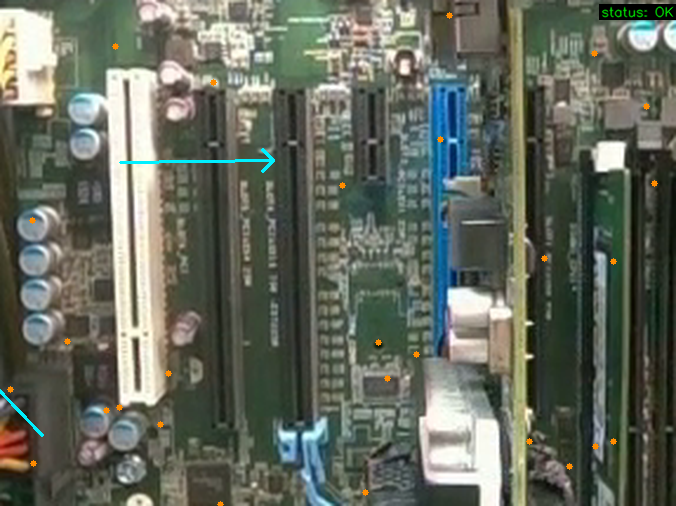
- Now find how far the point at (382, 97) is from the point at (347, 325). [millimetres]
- Approximately 62 mm.
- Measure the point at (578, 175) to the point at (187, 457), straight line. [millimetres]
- Approximately 131 mm.
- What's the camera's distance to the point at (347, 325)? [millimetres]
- 253 mm.
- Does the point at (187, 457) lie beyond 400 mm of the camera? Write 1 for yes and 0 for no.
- 0
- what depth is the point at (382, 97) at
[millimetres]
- That's 236 mm.
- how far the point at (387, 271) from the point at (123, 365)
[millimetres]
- Around 72 mm.
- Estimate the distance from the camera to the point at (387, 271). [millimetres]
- About 251 mm from the camera.
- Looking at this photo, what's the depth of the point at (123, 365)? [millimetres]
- It's roughly 245 mm from the lens.
